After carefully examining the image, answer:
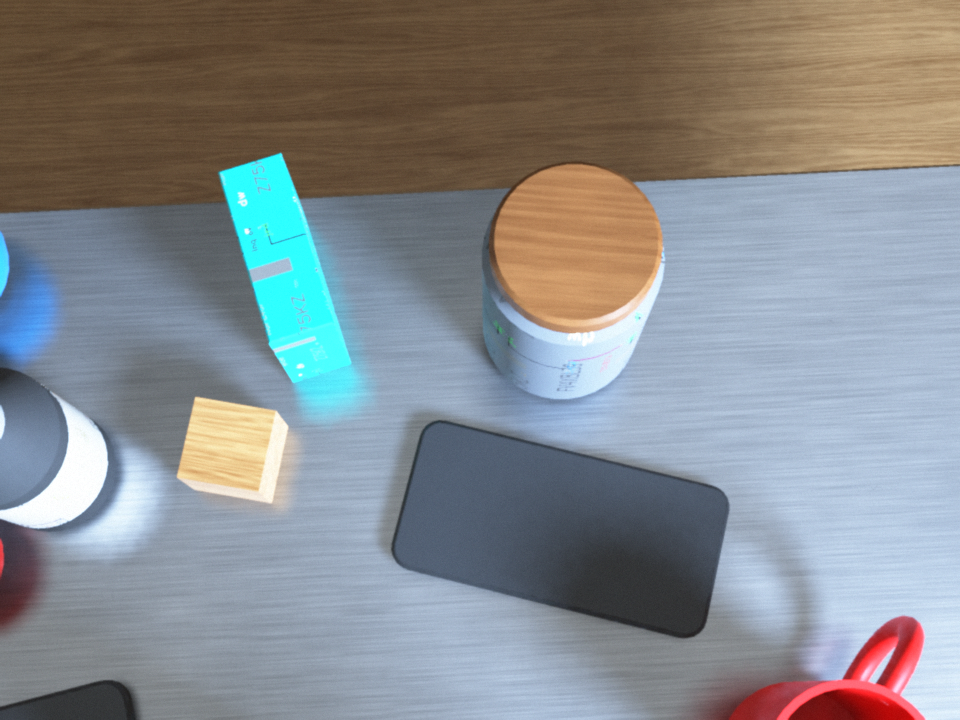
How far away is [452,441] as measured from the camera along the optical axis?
625 millimetres

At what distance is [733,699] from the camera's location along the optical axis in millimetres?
604

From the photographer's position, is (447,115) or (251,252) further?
(447,115)

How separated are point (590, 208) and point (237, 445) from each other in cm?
19.2

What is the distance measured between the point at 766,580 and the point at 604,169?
21.3 cm

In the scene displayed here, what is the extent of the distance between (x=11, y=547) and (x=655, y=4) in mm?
971

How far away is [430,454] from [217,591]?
0.380 ft

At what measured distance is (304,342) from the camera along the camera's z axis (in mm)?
583

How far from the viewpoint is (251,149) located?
134.9 cm

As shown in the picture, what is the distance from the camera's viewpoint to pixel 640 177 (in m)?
1.339

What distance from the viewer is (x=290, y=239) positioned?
0.579m

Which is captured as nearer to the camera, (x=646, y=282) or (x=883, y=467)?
(x=646, y=282)

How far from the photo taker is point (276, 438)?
2.006ft

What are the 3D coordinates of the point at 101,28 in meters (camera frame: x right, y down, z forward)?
(-0.389, -0.340, 1.382)

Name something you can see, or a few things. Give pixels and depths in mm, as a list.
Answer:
- phone (561, 529): 615 mm
- jar (569, 278): 520 mm

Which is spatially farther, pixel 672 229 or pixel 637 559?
pixel 672 229

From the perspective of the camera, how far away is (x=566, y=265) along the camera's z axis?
52.1cm

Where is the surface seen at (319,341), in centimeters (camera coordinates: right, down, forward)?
(-7.0, -0.8, 58.9)
